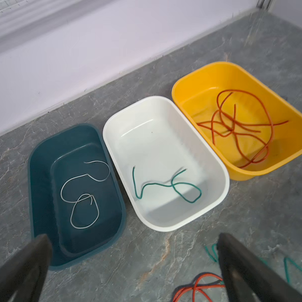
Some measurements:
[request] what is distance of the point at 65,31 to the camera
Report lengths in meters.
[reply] 0.394 m
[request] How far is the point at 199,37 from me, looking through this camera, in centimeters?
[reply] 56.7 cm
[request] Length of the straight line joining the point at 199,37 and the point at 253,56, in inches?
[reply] 6.7 in
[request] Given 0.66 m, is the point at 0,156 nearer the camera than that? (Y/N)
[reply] Y
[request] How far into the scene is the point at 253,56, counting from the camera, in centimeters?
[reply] 50.5 cm
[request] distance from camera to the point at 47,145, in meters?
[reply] 0.357 m
